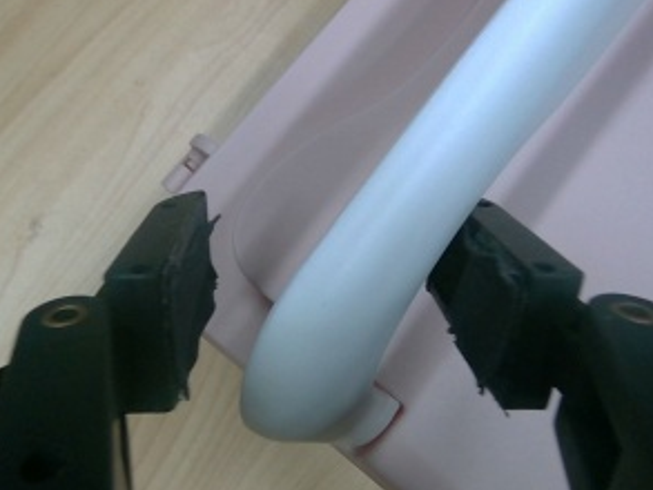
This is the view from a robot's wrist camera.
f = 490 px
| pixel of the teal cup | No teal cup in this image |
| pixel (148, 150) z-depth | 28 cm |
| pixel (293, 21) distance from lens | 30 cm |
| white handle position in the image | (395, 212) |
